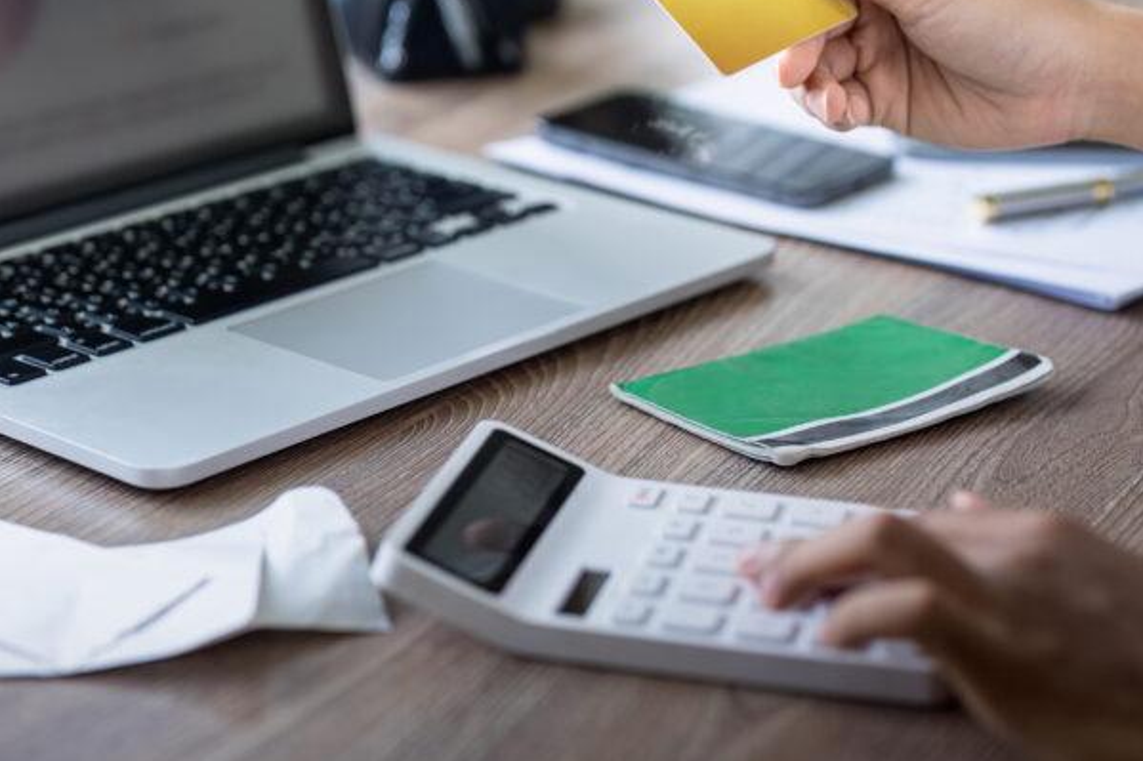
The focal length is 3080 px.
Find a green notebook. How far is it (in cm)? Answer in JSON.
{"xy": [836, 390], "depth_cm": 102.1}
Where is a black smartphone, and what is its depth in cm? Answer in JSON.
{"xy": [714, 147], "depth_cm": 124.2}
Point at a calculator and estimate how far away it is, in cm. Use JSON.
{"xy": [624, 573], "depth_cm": 89.1}
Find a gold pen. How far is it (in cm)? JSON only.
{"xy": [1088, 193], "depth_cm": 118.6}
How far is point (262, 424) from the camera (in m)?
0.970
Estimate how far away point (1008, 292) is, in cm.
112.8
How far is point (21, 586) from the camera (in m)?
0.891
